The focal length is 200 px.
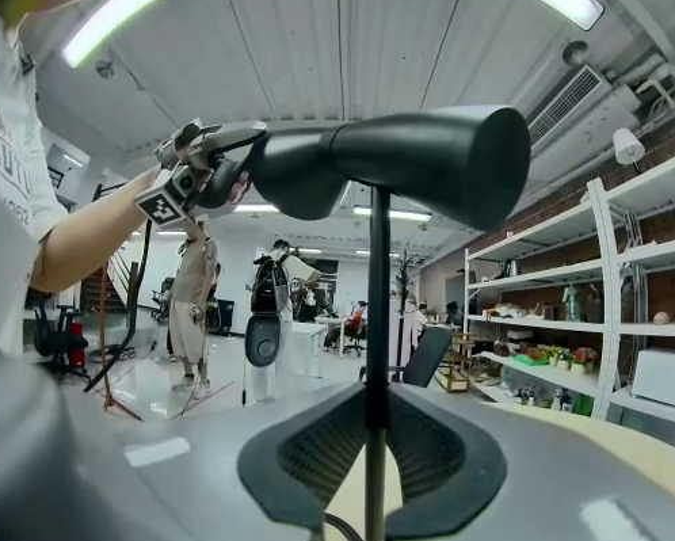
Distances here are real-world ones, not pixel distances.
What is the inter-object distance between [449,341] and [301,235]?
4.53 metres

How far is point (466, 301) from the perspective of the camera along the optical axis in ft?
7.98

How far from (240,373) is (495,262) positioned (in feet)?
13.40

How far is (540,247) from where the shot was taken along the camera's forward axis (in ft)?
5.30

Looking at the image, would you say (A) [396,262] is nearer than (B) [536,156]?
No

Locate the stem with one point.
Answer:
(374,282)

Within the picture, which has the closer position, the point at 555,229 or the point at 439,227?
the point at 555,229

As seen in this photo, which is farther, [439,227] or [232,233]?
[232,233]

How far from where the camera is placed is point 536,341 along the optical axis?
1577 mm

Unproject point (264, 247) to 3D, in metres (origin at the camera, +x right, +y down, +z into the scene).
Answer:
(-1.778, -0.569, 5.014)

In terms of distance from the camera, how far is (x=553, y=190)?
146.7 centimetres

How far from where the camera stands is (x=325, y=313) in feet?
13.56

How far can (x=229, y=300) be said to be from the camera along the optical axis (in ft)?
15.97

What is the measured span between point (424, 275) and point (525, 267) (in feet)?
11.40

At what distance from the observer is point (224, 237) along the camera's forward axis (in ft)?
16.67

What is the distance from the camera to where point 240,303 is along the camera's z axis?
483.0 centimetres

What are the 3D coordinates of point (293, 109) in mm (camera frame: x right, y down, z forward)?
(-490, -1597, 1791)

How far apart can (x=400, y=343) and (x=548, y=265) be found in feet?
6.41
